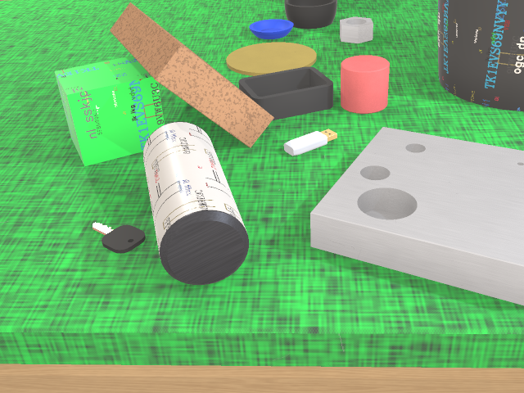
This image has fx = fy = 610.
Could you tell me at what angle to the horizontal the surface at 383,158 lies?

0 degrees

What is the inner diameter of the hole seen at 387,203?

1.5 inches

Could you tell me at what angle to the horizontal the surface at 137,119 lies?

90 degrees

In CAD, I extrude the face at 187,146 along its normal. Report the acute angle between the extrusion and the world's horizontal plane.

80 degrees

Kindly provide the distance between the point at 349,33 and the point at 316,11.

2.8 inches

